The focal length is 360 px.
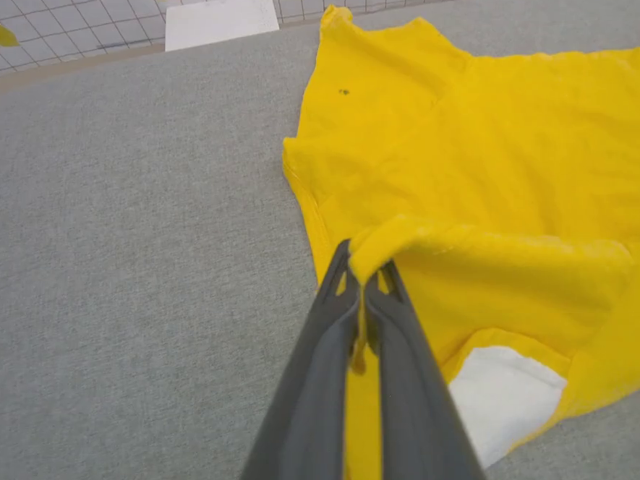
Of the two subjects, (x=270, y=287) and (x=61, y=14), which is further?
(x=61, y=14)

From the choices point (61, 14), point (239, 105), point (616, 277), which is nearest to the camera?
point (616, 277)

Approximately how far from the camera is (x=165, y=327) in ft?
0.691

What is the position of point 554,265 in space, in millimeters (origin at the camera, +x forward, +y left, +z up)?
(126, -89, -10)

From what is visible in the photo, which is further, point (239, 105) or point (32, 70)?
point (32, 70)

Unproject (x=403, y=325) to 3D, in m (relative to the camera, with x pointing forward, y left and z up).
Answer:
(0.074, -0.018, -0.018)

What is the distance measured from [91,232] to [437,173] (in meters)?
0.234

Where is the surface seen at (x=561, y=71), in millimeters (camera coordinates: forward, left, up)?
(261, -196, 138)

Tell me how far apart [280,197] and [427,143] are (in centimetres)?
10.9

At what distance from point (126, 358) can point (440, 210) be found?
204 mm

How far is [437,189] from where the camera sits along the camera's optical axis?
22.4cm

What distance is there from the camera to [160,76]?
1.025 feet

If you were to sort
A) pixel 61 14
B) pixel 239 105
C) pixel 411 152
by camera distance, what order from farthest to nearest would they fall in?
pixel 61 14
pixel 239 105
pixel 411 152

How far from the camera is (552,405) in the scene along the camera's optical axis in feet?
0.508

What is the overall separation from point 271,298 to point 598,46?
35.5 cm

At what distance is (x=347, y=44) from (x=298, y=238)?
18.7cm

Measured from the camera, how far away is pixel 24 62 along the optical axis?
30.16 inches

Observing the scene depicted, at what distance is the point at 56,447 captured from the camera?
0.194 meters

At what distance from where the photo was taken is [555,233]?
204mm

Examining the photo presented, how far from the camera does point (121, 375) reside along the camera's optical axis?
0.203m

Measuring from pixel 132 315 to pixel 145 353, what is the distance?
25 millimetres

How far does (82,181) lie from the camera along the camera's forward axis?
26.3cm

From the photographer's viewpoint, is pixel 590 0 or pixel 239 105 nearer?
pixel 239 105
